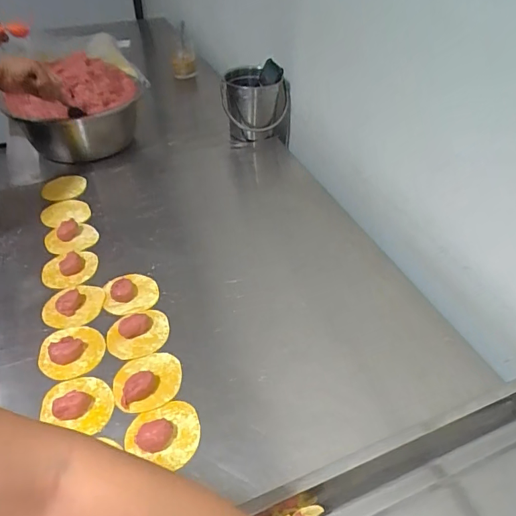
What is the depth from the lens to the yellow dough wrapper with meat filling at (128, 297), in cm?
65.3
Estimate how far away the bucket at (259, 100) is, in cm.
95.6
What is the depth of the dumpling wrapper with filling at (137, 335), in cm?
59.5
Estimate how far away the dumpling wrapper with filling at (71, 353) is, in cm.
57.9
